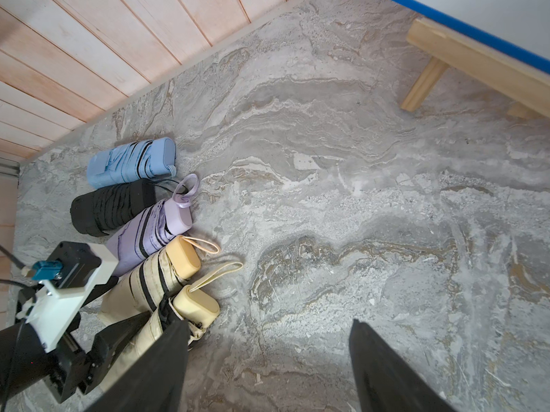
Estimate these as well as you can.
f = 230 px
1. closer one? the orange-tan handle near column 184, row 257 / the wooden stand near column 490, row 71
The wooden stand is closer.
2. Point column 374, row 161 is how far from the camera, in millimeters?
Close to 259 mm.
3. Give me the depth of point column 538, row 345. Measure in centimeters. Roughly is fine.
Estimated at 19 cm.
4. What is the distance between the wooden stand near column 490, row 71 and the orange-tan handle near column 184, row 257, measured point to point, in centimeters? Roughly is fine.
Just about 34 cm.
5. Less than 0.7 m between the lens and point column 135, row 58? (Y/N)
Y
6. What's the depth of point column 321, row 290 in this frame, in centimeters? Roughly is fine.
It's roughly 26 cm from the lens.
